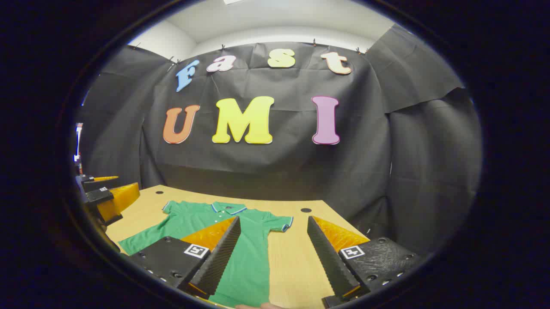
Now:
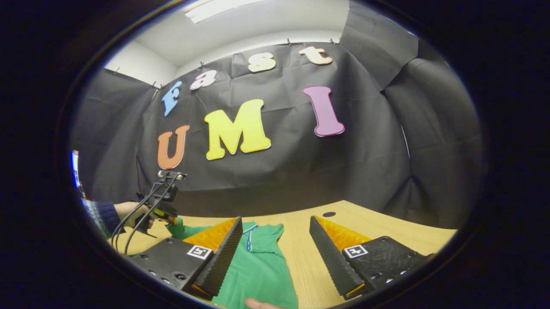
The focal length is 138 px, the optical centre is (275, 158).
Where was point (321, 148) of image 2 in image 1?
[314, 153]
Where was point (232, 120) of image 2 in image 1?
[242, 111]
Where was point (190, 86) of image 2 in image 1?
[207, 68]
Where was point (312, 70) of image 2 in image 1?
[328, 77]
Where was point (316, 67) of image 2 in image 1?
[333, 75]
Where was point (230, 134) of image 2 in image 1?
[237, 124]
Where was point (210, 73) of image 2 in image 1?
[229, 58]
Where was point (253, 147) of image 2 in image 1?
[256, 140]
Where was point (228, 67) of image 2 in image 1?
[248, 56]
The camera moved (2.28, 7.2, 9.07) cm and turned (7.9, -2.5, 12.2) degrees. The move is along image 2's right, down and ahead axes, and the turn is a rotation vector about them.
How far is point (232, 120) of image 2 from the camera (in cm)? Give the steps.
Same point in image 1: (242, 111)
Lens distortion: too large to triangulate
Estimated depth ~ 68.7 cm
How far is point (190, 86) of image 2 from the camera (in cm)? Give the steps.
Same point in image 1: (207, 68)
Lens distortion: too large to triangulate
Estimated depth ~ 79.7 cm
